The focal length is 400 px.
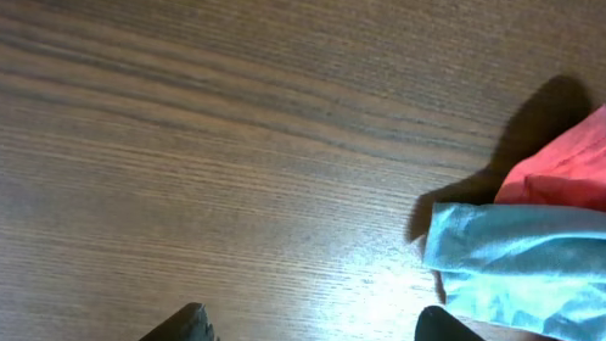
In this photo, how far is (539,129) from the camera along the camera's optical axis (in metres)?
0.20

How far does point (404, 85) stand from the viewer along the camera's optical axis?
19.1 cm

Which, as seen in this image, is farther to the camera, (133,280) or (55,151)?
(133,280)

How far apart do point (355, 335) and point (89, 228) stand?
0.16m

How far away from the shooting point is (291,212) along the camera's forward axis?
20.3 cm

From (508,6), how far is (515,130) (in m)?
0.06

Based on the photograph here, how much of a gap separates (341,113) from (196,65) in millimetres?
70

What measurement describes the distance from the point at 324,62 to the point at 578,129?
125mm

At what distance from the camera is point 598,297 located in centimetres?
18.7

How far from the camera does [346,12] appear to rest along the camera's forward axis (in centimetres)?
17.9

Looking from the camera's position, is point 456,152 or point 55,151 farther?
point 456,152

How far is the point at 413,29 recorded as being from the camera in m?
0.18

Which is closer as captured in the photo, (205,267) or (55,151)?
(55,151)

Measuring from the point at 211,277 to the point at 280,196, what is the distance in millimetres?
58

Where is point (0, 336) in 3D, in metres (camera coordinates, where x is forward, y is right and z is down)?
(0.205, -0.157, 0.086)

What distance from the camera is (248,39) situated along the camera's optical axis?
17.7 cm

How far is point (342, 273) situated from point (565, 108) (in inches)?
5.77

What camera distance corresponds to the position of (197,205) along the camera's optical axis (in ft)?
0.64

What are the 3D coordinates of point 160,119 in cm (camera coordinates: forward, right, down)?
(18.3, -6.5, -2.3)

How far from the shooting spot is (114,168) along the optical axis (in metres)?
0.19

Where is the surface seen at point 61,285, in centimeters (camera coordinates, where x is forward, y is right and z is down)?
(20.0, -12.3, 5.9)
